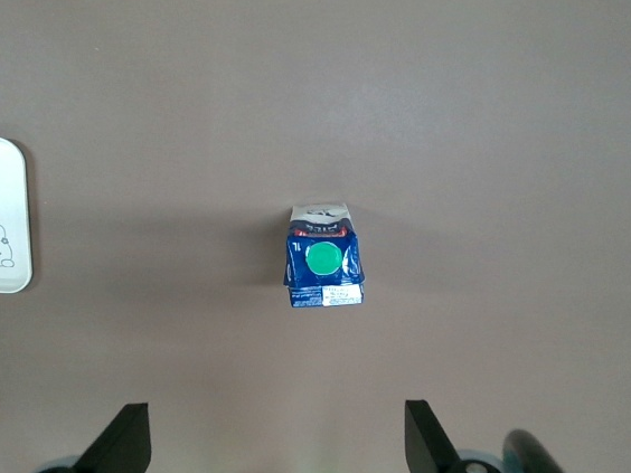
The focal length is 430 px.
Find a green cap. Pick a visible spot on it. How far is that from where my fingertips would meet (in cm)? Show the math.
Where the fingertips would meet: pixel (277, 408), depth ≈ 16.4 cm
Green cap: pixel (323, 257), depth ≈ 41.8 cm
Forward = object depth − fingertip depth = 41.8 − 16.4 = 25.4 cm
Right of the fingertips ≈ 2.8 cm
Down from the fingertips ≈ -5.3 cm
Straight-line distance = √(forward² + right² + down²) = √(25.4² + 2.8² + (-5.3)²) = 26.1 cm
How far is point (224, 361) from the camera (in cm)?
65.9
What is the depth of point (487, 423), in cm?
68.5
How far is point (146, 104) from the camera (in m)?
0.580
